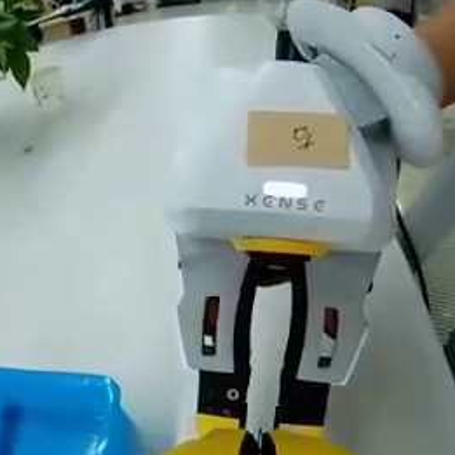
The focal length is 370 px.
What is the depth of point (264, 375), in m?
0.245
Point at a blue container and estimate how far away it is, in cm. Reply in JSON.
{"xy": [40, 454], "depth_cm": 19.3}
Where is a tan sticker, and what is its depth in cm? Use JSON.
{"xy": [285, 140], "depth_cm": 8.7}
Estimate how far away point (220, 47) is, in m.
0.845
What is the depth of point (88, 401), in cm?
19.4
